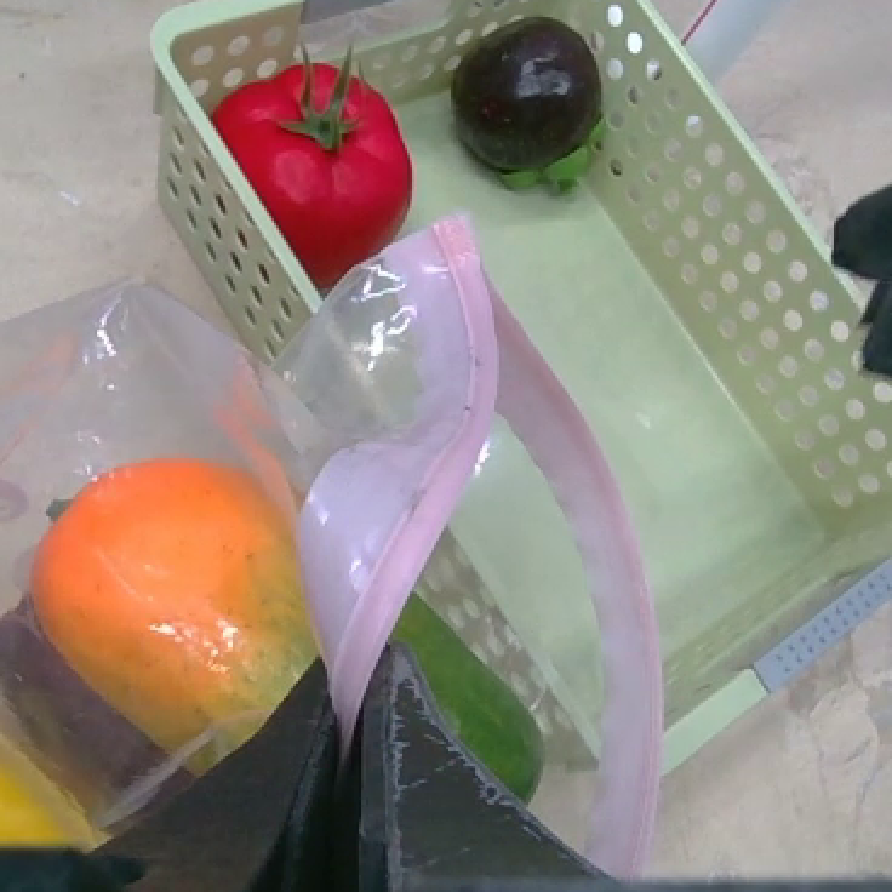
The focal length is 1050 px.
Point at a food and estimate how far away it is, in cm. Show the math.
Location: (524, 88)
Endpoints: (527, 18), (527, 185)
Apparent size = 185 - 18 = 167 px
Actual size ≈ 6.8 cm
Depth = focal length * actual size / apparent size = 1050 * 6.8 / 167 = 42.8 cm
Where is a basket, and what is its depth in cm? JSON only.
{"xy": [803, 478], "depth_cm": 46.2}
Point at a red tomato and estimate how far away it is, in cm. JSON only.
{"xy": [311, 132], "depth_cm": 36.9}
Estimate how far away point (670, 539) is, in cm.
44.0
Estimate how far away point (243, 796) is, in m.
0.088
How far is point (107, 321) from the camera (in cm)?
38.1
